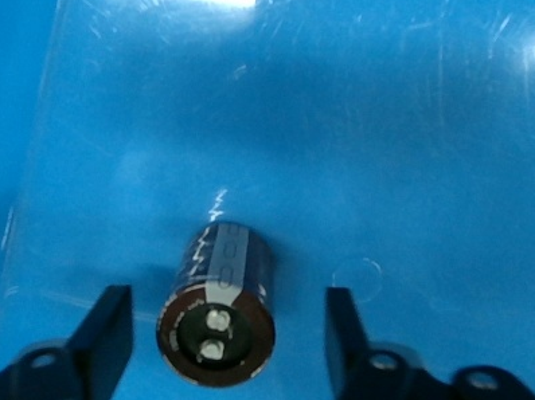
the capacitor breadth (metres) = 0.028
the capacitor vs the blue tray nearer = capacitor
length of the capacitor (metres) = 0.049
